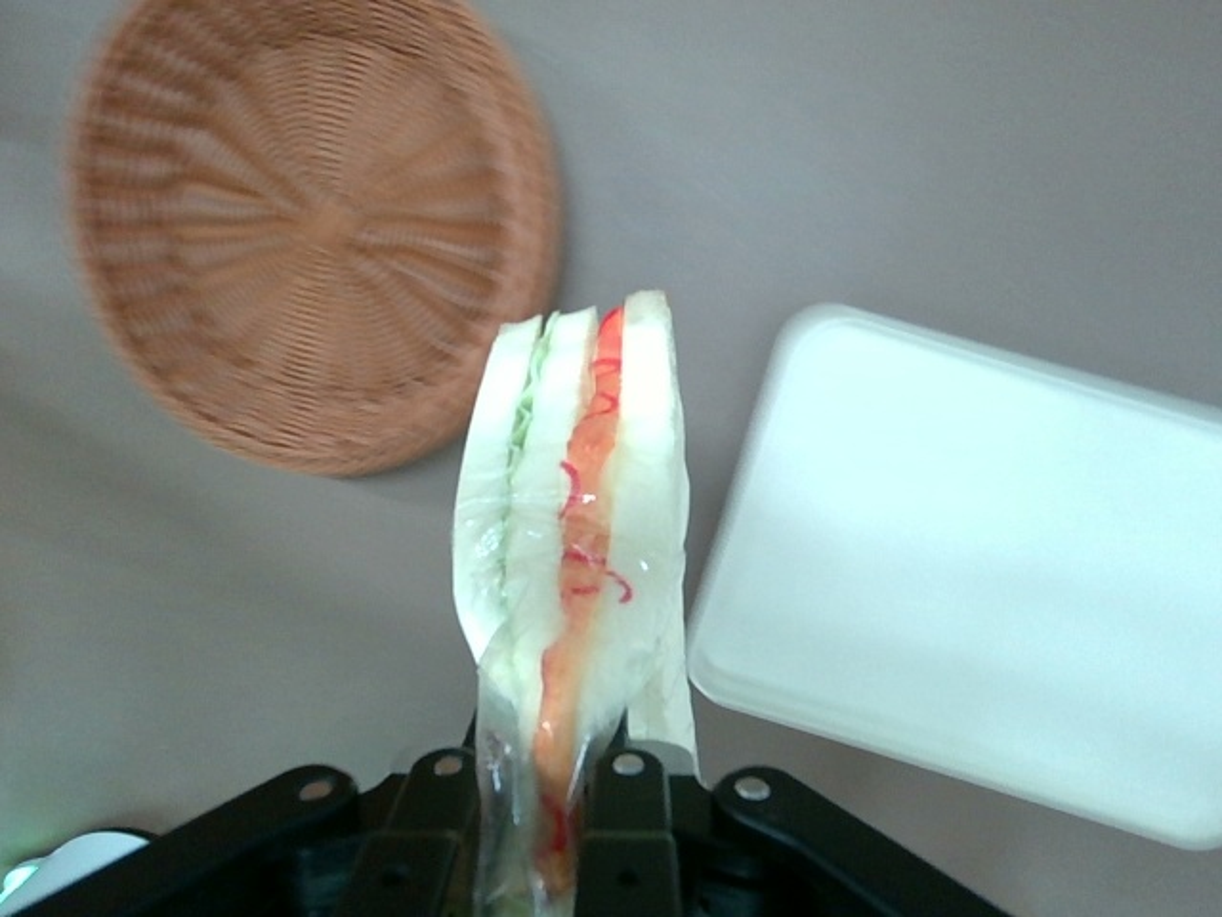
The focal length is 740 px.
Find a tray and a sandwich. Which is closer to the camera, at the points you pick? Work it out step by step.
Tray: at (993, 572), depth ≈ 46.7 cm
Sandwich: at (573, 554), depth ≈ 14.2 cm
Comparison: 14.2 < 46.7
Answer: sandwich
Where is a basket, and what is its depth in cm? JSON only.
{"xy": [306, 213], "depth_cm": 45.7}
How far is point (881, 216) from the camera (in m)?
0.435
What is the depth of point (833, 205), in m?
0.436
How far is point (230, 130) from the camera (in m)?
0.454
